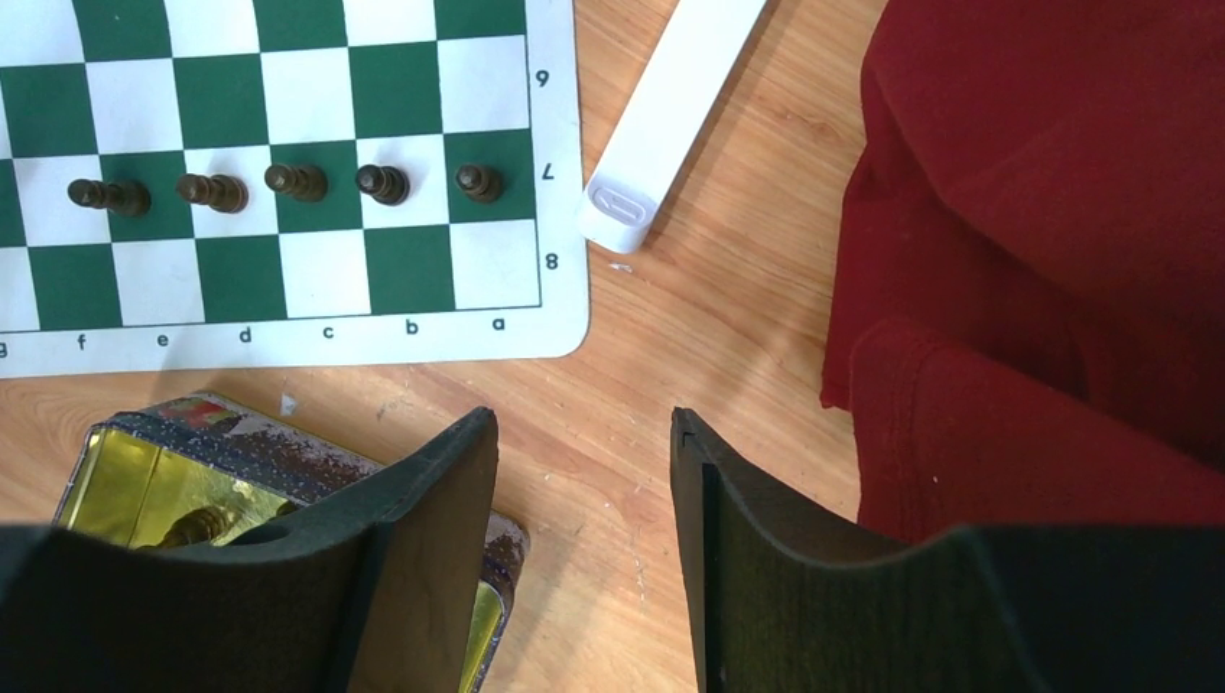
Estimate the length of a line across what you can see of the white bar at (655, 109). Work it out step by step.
Real size ≈ 2.9 cm
Opposite edges: (631, 97), (699, 131)
Size in the image = √((699 - 631)² + (131 - 97)²) = 76 px
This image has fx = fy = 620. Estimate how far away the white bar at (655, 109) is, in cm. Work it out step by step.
Distance = focal length × real size / size in the image = 620 × 2.9 / 76 = 23.7 cm
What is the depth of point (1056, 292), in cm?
19.2
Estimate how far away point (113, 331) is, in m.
0.270
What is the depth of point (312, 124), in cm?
25.7
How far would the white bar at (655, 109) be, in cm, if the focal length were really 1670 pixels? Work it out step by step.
Distance = focal length × real size / size in the image = 1670 × 2.9 / 76 = 63.7 cm
